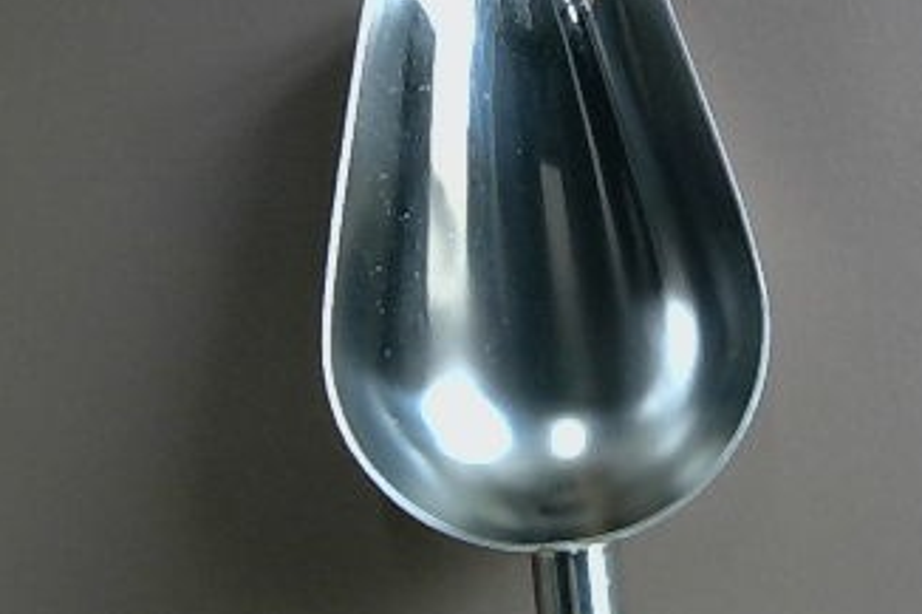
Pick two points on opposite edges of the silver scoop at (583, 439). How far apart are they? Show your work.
Real span: about 8.3 cm
Edge pixels: (346, 439), (739, 439)
Span in pixels = 739 - 346 = 393 px
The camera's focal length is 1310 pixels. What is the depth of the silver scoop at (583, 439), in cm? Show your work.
Depth = focal length * real span / span in pixels = 1310 * 8.3 / 393 = 27.7 cm
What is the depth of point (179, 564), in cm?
31.7
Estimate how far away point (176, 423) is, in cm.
32.0
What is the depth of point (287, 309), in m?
0.322
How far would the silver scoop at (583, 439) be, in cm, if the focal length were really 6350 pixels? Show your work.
Depth = focal length * real span / span in pixels = 6350 * 8.3 / 393 = 134.1 cm
